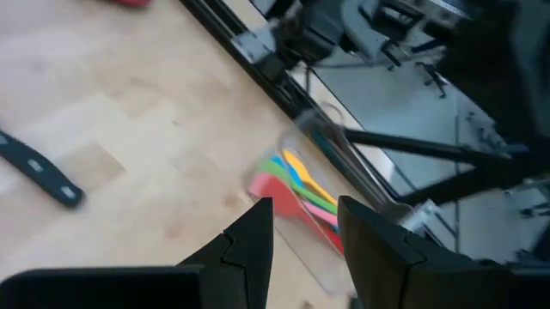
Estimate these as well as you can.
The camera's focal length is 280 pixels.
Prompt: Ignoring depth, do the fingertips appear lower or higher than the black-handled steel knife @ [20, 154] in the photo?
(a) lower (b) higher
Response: (a)

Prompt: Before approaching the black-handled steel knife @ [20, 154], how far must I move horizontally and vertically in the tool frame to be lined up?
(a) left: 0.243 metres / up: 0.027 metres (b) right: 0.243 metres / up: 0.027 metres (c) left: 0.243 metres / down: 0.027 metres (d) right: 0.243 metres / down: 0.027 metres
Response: (c)

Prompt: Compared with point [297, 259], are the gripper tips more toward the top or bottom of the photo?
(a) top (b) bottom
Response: (a)

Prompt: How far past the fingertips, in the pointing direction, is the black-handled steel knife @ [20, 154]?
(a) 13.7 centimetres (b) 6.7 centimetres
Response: (a)

